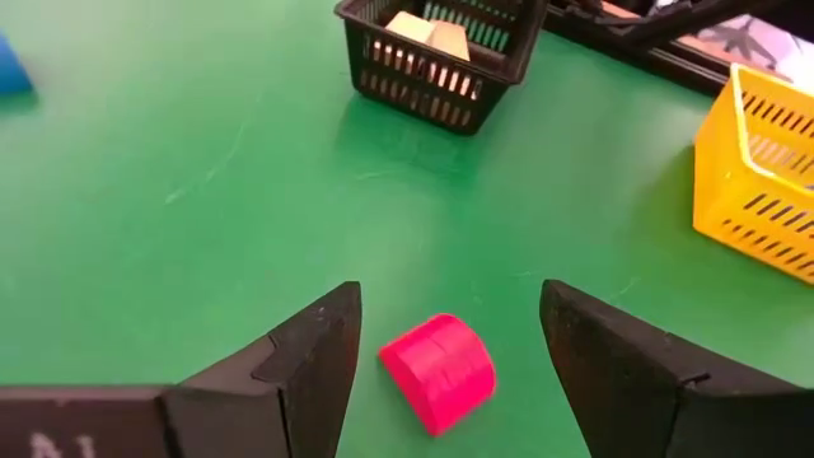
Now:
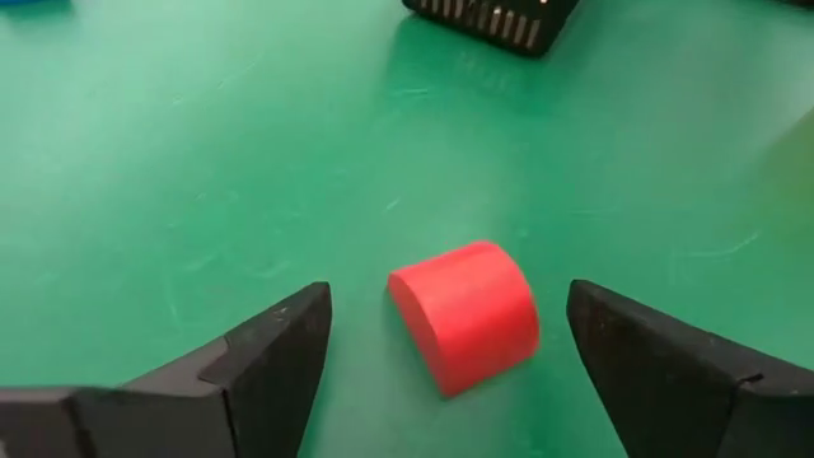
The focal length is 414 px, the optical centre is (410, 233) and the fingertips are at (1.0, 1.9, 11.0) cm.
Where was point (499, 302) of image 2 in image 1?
[465, 361]
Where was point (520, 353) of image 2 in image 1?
[483, 399]
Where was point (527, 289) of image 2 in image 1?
[484, 350]
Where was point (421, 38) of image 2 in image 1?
[372, 119]
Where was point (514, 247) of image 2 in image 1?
[467, 316]
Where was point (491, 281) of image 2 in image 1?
[459, 346]
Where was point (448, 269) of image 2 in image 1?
[426, 338]
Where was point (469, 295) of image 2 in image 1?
[445, 357]
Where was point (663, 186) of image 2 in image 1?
[566, 246]
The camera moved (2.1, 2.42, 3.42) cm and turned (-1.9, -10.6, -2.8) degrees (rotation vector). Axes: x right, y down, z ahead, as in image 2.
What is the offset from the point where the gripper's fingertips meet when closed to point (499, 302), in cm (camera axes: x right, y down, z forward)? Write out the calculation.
In image 1: (465, 361)
Lens distortion: small
Without the rotation = (465, 361) rotated by (1.9, 10.6, 2.8) degrees = (539, 356)
Parallax in y = 356 - 302 = 54 px
Pixels from centre = 356 - 233 = 123 px
Depth = (focal length × move down - pixels from centre × move ahead) / parallax = (414 × 2.42 - 123 × 3.42) / 54 = (1001.88 - 420.66) / 54 = 581.22 / 54 = 10.8 cm
Right of the camera = (x - centre x) × depth / focal length = (499 - 410) × 10.8 / 414 = 2.3 cm
Down from the camera = (y - centre y) × depth / focal length = (302 - 233) × 10.8 / 414 = 1.8 cm
Offset = (right, down, depth) - fingertips = (2.3, 1.8, 10.8) - (1.0, 1.9, 11.0) = (1.3, -0.1, -0.2) cm
Would closing now pinch that exact spot? yes
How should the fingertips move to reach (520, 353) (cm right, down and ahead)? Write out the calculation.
In image 1: (483, 399)
Lens distortion: small
Without the rotation = (483, 399) rotated by (1.9, 10.6, 2.8) degrees = (556, 396)
Parallax in y = 396 - 353 = 43 px
Pixels from centre = 396 - 233 = 163 px
Depth = (focal length × move down - pixels from centre × move ahead) / parallax = (414 × 2.42 - 163 × 3.42) / 43 = (1001.88 - 557.46) / 43 = 444.42 / 43 = 10.3 cm
Right of the camera = (x - centre x) × depth / focal length = (520 - 410) × 10.3 / 414 = 2.7 cm
Down from the camera = (y - centre y) × depth / focal length = (353 - 233) × 10.3 / 414 = 3.0 cm
Offset = (right, down, depth) - fingertips = (2.7, 3.0, 10.3) - (1.0, 1.9, 11.0) = (1.7, 1.1, -0.7) cm
Would closing now pinch that exact spot? yes
